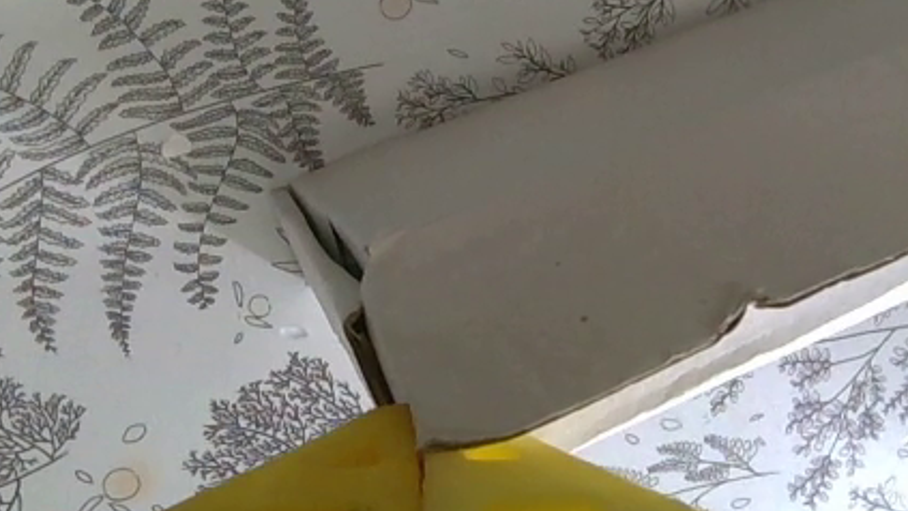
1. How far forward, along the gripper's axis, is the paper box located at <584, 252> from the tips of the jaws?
Approximately 1.4 cm.
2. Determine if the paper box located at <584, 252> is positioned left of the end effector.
No.
